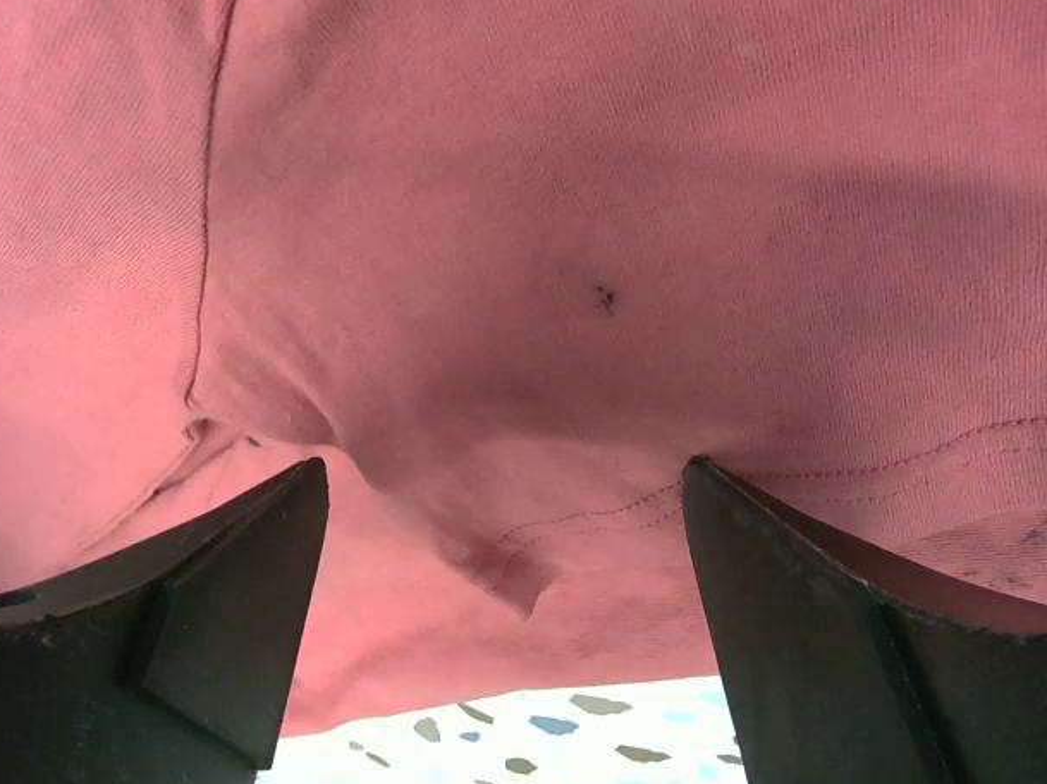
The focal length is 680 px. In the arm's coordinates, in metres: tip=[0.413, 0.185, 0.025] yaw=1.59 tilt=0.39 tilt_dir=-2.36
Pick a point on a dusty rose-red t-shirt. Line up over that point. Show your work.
Dusty rose-red t-shirt: at (506, 243)
Going straight down, the gripper lands at: (514, 453)
Gap right in the picture ≈ -0.001 m
Gap up in the picture ≈ 0.051 m
Picture right, in the arm's axes = (cos(yaw), sin(yaw)) = (cos(1.59), sin(1.59)) = (-0.019, 1.000)
Picture up, in the arm's axes = (-sin(yaw), cos(yaw)) = (-1.000, -0.019)
Move = gap right · picture right + gap up · picture up = -0.001 · (-0.019, 1.000) + 0.051 · (-1.000, -0.019) = (-0.051, -0.002) m
New position = tip + move = (0.413, 0.185) + (-0.051, -0.002) = (0.362, 0.183) m
Length of the move = √((-0.051)² + (-0.002)²) = 0.051 m
Lined up already (within 0.02 m)? 0.051 ≥ 0.02, so no
